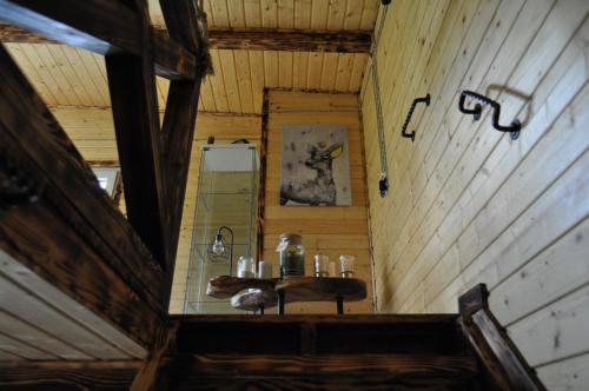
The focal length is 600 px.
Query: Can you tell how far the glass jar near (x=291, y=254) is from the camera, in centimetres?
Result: 318.0 centimetres.
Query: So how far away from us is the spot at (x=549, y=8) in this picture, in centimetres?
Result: 182.1 centimetres.
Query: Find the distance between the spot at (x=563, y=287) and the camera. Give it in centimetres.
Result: 172.5 centimetres.
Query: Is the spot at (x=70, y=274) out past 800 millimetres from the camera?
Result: Yes.
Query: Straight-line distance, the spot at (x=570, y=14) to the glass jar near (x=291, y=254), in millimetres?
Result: 1861 millimetres.
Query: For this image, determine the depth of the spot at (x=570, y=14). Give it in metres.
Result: 1.730 metres.
